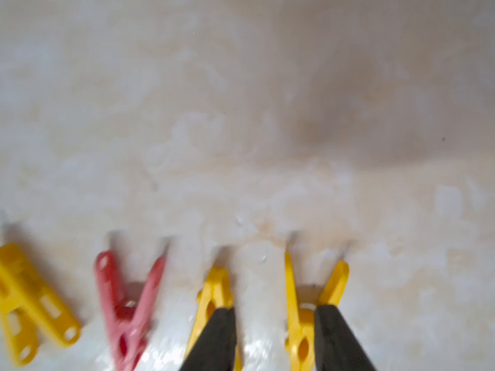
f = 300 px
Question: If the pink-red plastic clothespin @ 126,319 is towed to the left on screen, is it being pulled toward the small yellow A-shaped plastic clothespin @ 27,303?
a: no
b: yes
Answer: b

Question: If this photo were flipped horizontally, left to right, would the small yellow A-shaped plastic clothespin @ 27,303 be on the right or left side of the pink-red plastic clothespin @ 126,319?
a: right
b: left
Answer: a

